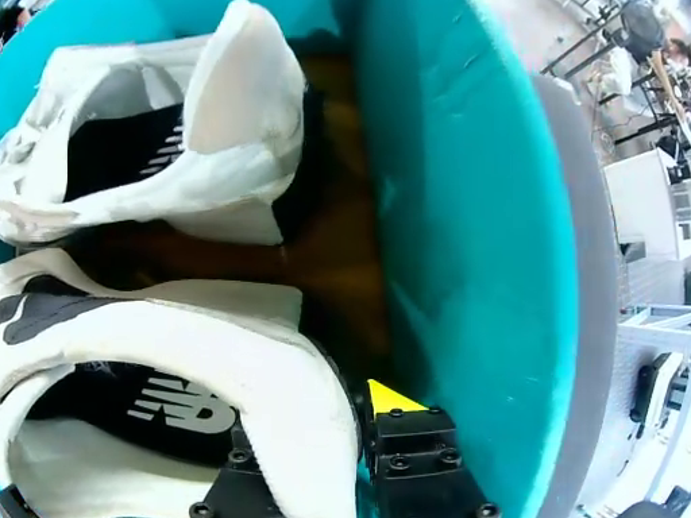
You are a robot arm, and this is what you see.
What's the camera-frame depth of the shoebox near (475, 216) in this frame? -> The distance from the camera to the shoebox near (475, 216) is 80 mm.
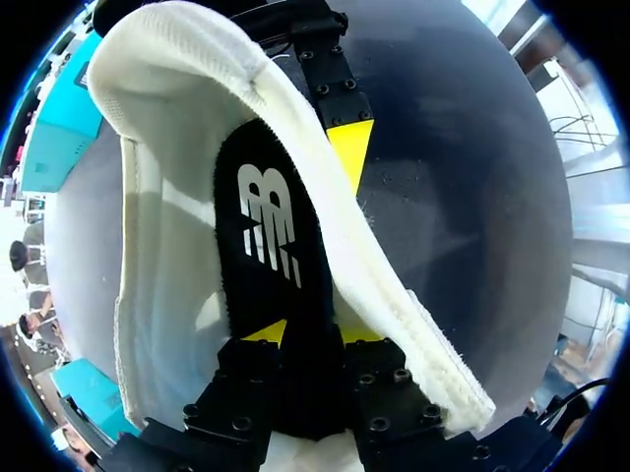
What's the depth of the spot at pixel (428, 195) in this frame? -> The distance from the camera to the spot at pixel (428, 195) is 122 mm.
